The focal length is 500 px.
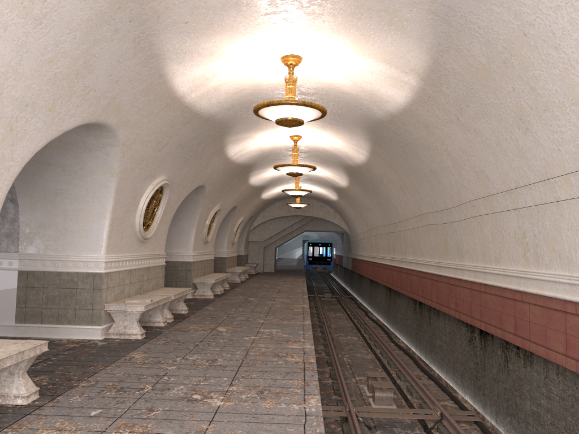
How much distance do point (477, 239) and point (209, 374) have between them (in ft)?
14.5

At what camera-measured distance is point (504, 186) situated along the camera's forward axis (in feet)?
20.1

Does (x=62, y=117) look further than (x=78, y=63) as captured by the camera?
Yes

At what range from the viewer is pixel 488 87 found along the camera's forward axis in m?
5.21

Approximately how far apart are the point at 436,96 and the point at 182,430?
482 cm

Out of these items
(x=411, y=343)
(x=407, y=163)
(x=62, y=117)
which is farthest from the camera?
(x=411, y=343)

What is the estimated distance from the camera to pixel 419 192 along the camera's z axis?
993 centimetres

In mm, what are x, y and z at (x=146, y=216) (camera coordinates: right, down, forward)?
(-2578, -5, 9054)

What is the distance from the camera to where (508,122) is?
5.32 meters

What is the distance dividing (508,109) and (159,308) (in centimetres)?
636

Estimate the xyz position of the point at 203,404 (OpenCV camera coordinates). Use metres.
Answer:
(-0.77, 1.68, 4.48)

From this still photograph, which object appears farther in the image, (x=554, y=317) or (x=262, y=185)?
(x=262, y=185)

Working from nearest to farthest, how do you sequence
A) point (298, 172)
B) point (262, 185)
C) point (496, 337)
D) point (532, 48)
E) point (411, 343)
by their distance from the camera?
point (532, 48) < point (496, 337) < point (298, 172) < point (411, 343) < point (262, 185)

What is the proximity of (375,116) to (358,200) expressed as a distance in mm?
9108

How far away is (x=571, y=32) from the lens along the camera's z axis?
12.2 feet

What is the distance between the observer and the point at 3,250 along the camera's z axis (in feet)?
24.6

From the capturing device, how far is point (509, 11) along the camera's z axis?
13.3 ft

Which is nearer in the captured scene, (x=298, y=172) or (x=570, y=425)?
(x=570, y=425)

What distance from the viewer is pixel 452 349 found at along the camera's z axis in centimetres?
908

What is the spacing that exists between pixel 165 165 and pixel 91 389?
15.6 feet

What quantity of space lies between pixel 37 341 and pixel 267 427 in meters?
2.26

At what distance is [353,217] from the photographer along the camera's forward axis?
21388 mm

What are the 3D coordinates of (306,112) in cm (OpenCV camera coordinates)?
(22, -137, 659)
